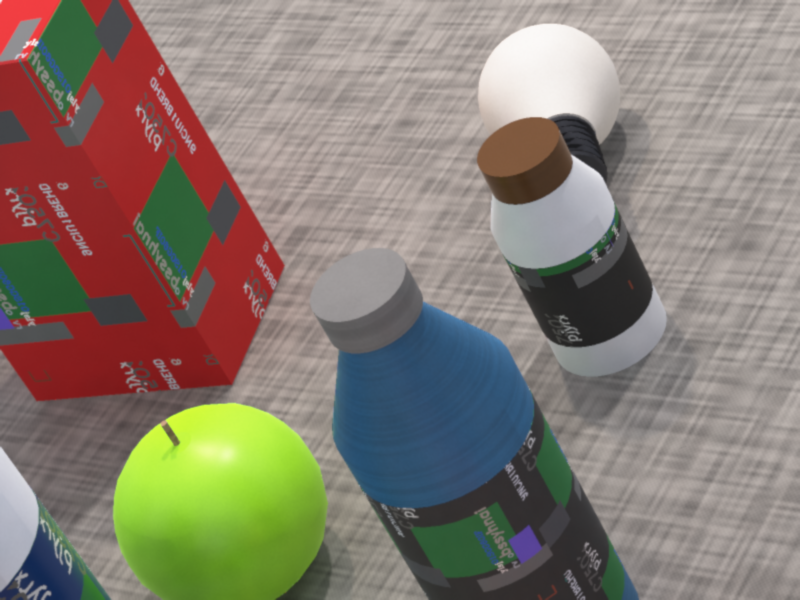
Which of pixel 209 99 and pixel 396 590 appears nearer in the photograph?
pixel 396 590

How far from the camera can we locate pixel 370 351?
29.27 inches

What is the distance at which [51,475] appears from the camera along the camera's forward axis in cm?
100.5

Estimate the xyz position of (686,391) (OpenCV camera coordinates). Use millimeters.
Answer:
(99, 32, 894)

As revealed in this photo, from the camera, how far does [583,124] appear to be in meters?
0.97

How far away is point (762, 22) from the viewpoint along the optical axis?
1.03 meters

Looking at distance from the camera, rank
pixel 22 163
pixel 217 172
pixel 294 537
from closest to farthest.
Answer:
pixel 294 537 → pixel 22 163 → pixel 217 172

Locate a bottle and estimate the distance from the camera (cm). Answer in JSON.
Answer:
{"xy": [455, 447], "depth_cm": 74.9}

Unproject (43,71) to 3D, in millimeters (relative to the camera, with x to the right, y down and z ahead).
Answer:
(-125, -80, 909)

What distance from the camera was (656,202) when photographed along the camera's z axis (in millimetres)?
976

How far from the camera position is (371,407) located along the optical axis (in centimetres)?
75.0

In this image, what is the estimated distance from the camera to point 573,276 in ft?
2.91

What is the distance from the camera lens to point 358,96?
3.645 feet

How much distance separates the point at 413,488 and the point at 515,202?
15.3 centimetres

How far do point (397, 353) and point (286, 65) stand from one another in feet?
1.41

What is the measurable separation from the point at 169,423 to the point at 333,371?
0.11 meters

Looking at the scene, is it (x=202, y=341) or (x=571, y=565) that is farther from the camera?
(x=202, y=341)

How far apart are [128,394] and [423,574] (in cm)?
26.3
